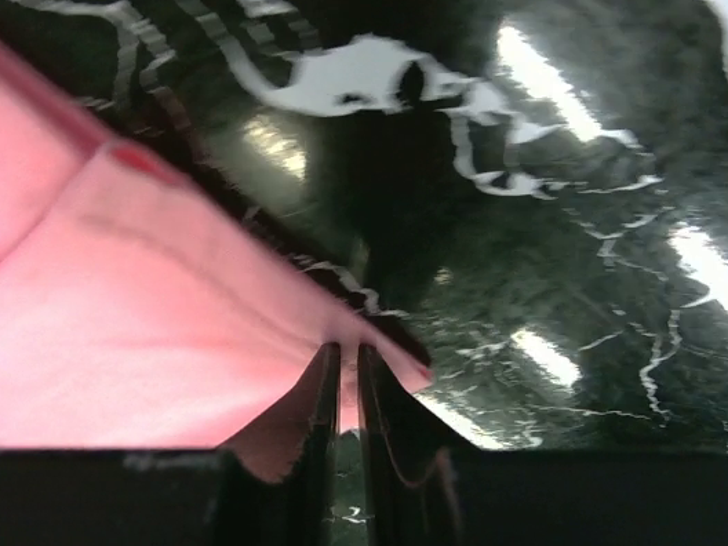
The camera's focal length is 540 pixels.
point (685, 292) distance from lens - 13 cm
depth to point (713, 95) - 10 cm
depth to point (617, 255) - 13 cm
depth of point (62, 155) - 12 cm
camera range to point (327, 184) - 12 cm
depth reading for point (414, 370) - 16 cm
point (414, 370) distance from point (62, 155) - 11 cm
point (115, 35) camera range - 10 cm
